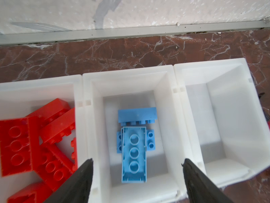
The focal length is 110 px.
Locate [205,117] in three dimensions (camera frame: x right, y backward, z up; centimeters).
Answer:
(14.4, -22.7, -3.1)

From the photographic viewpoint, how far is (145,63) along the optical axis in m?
0.240

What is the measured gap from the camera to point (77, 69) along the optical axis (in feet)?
0.735

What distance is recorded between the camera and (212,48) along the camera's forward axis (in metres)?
0.264

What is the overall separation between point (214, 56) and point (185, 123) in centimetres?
21.0

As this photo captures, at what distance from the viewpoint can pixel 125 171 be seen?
0.155 m

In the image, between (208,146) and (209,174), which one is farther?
(208,146)

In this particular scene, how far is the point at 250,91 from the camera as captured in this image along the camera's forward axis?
16.3cm

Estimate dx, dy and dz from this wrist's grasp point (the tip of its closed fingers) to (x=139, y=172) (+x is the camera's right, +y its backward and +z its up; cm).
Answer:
(0.4, -5.9, -3.8)

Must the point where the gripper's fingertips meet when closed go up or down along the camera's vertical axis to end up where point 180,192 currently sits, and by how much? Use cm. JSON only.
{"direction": "down", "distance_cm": 6.6}

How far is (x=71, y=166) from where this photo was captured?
17.2 cm

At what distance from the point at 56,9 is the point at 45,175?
265 millimetres

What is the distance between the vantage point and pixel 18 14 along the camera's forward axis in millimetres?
215

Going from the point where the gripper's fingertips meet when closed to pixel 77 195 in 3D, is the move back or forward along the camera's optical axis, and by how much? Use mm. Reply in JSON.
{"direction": "back", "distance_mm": 20}

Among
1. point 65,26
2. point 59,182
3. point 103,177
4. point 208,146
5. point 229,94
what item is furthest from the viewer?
point 65,26

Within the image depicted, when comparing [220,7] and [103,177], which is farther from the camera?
[220,7]

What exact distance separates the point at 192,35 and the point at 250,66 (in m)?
0.158

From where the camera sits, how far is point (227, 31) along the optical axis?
11.78 inches

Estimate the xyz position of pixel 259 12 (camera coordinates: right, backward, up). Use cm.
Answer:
(34.1, -29.8, 22.8)

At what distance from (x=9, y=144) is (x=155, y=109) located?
19.5cm

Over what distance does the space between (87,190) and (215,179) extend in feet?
0.592

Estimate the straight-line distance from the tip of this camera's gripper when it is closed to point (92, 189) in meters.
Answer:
0.062

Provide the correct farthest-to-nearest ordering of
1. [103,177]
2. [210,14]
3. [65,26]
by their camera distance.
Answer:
[210,14]
[65,26]
[103,177]

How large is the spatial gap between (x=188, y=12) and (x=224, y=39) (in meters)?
0.108

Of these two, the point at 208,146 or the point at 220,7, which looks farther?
the point at 220,7

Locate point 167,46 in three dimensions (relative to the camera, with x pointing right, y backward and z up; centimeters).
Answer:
(7.3, -25.3, 11.7)

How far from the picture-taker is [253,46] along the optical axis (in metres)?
0.278
